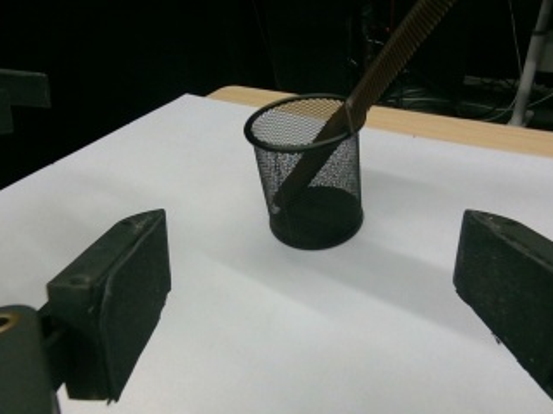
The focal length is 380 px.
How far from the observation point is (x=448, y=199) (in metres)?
0.328

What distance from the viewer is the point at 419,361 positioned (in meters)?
0.221

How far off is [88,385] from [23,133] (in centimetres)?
127.0

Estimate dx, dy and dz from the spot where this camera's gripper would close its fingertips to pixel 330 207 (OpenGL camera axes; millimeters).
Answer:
(32, 8, -172)

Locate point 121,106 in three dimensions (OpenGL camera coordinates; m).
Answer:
(-0.544, 0.356, -1.318)

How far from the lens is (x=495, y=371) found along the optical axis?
21.0 centimetres

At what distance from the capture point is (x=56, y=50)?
1095mm

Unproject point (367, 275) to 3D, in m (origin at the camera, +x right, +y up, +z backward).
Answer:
(0.067, -0.051, -0.277)

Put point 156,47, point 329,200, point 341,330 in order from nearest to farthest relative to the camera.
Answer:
point 341,330 → point 329,200 → point 156,47

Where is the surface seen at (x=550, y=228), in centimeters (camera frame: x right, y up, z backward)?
(20.9, -1.6, -28.3)

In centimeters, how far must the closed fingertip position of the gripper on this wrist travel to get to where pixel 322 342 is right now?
15.2

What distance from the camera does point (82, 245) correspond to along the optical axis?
1.169 feet

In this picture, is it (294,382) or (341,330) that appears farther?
(341,330)

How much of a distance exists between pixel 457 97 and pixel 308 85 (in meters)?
0.652

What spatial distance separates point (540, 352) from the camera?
0.070m

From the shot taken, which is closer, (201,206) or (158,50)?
(201,206)

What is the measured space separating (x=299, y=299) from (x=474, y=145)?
293 millimetres

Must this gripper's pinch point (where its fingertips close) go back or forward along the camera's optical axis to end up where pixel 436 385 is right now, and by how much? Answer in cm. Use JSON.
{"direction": "forward", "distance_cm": 9.6}

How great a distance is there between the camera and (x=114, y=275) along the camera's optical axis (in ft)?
0.220

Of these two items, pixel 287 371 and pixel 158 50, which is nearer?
pixel 287 371

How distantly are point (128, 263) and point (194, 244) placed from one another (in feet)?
0.877

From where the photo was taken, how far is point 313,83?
1.673m

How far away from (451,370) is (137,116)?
1.388m

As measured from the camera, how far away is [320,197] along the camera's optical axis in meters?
0.275

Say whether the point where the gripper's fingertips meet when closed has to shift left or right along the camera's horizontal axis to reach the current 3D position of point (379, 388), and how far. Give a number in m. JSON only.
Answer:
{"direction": "right", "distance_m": 0.049}

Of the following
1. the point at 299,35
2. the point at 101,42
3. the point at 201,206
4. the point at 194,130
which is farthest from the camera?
the point at 299,35

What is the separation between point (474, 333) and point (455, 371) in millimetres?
30
